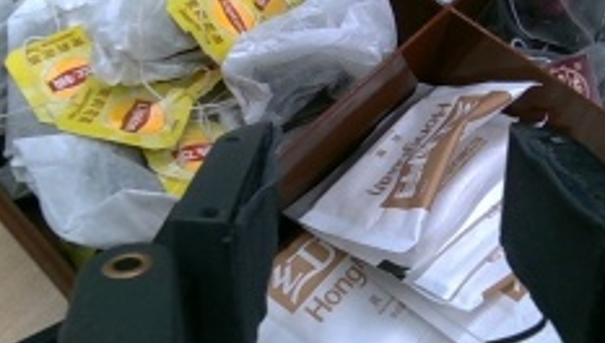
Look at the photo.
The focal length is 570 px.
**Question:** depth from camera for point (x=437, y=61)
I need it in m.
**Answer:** Estimated at 0.181 meters.

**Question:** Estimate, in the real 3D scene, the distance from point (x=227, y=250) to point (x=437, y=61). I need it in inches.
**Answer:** It's about 5.0 inches.

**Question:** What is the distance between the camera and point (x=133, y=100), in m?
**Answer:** It's about 0.165 meters away.

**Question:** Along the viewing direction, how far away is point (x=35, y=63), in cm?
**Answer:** Somewhere near 17.0 centimeters.

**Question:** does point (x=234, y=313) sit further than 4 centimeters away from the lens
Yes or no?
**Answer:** Yes

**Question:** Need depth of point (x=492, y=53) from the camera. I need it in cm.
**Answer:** Estimated at 16.4 centimeters.

